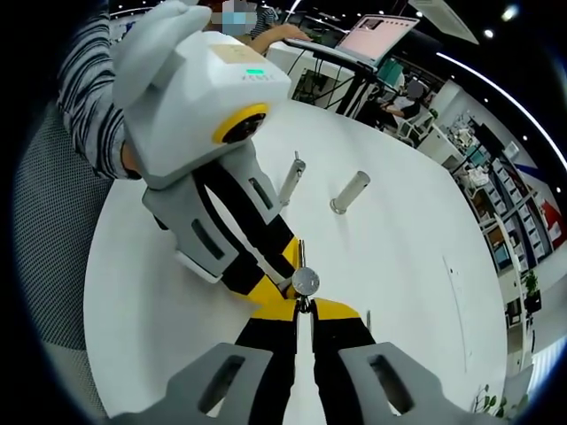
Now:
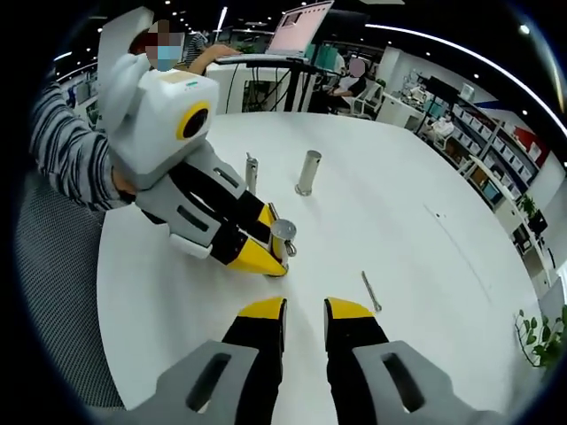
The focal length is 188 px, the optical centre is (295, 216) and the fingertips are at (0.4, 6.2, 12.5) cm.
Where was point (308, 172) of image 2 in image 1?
[350, 191]
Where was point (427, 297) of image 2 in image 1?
[415, 350]
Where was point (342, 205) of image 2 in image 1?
[371, 236]
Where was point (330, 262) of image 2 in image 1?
[344, 293]
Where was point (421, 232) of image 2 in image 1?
[432, 284]
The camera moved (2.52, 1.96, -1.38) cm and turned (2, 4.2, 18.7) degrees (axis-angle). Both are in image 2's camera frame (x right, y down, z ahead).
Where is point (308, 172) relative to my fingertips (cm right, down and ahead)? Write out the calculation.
In image 1: (350, 191)
Lens distortion: too large to triangulate
Estimated depth: about 24.3 cm
Right of the camera: about 1.7 cm
Down from the camera: about -5.9 cm
Offset = (right, down, depth) - fingertips = (1.7, -5.9, 24.3) - (0.4, 6.2, 12.5) = (1.3, -12.1, 11.8) cm
Between the fingers? no
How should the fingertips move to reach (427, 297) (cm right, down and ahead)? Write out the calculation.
In image 1: (415, 350)
Lens distortion: too large to triangulate
Estimated depth: about 19.0 cm
Right of the camera: about 17.9 cm
Down from the camera: about 11.0 cm
Offset = (right, down, depth) - fingertips = (17.9, 11.0, 19.0) - (0.4, 6.2, 12.5) = (17.5, 4.8, 6.5) cm
Between the fingers? no
